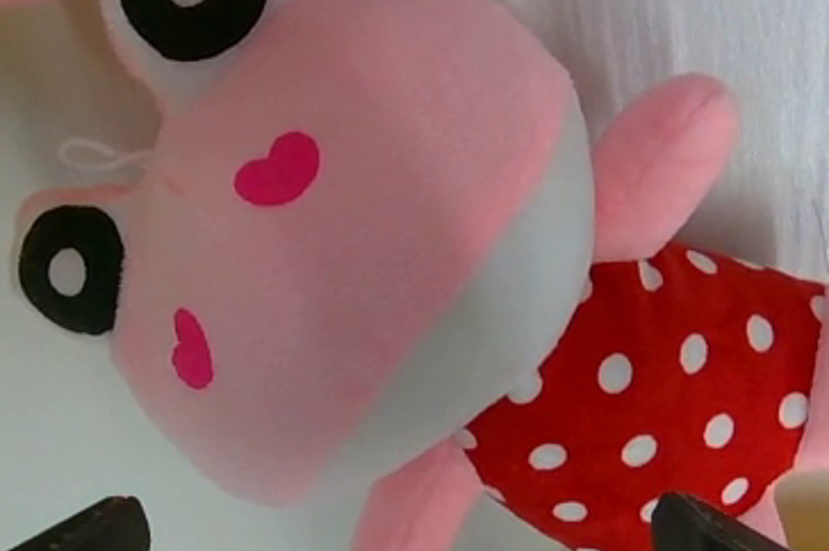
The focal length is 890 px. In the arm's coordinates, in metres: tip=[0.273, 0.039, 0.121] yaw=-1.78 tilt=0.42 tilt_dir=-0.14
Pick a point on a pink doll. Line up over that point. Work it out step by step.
Pink doll: at (374, 272)
Going straight down, the gripper lands at: (401, 434)
Gap right in the picture ~ -0.004 m
Gap up in the picture ~ 0.033 m
Picture right, in the arm's axes = (cos(yaw), sin(yaw)) = (cos(-1.78), sin(-1.78)) = (-0.208, -0.978)
Picture up, in the arm's axes = (-sin(yaw), cos(yaw)) = (0.978, -0.208)
Move = gap right * picture right + gap up * picture up = -0.004 * (-0.208, -0.978) + 0.033 * (0.978, -0.208) = (0.033, -0.003) m
Goal = tip + move = (0.273, 0.039) + (0.033, -0.003) = (0.306, 0.036) m
Distance to move = sqrt(0.033**2 + (-0.003)**2) = 0.033 m
Already lined up (within 0.02 m)? 0.033 >= 0.02, so no
